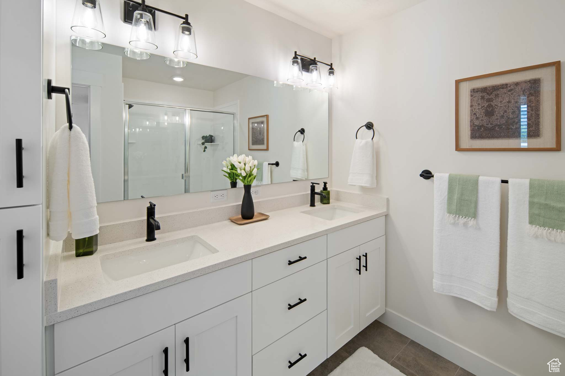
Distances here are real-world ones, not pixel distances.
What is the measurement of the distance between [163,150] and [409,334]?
7.18 ft

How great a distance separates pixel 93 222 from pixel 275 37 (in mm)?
1791

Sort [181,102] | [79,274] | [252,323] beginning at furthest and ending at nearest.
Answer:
[181,102], [252,323], [79,274]

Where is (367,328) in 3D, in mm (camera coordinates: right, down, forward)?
(692, 1146, 2107)

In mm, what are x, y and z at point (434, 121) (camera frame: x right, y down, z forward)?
(1043, -458, 1778)

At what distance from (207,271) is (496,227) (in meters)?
1.60

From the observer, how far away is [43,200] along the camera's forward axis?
28.9 inches

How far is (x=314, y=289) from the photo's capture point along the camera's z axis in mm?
1521

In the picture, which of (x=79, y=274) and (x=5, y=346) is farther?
(x=79, y=274)

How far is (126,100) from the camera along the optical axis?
135 centimetres

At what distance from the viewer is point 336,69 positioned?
94.8 inches

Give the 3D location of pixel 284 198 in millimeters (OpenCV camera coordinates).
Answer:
(15, 86, 2117)

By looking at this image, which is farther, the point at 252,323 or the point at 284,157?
the point at 284,157

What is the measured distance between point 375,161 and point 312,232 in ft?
3.17

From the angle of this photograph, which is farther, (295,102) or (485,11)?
(295,102)

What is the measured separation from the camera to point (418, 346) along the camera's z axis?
6.25 feet

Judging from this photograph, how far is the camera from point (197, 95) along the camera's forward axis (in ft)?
5.23

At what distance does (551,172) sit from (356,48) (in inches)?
62.9

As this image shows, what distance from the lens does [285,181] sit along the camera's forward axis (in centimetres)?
215

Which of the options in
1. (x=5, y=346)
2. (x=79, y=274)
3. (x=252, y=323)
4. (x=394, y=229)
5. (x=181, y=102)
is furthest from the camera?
(x=394, y=229)

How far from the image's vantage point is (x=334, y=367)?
1.71m

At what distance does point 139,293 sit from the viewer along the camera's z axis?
911 millimetres

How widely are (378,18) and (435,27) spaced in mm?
481
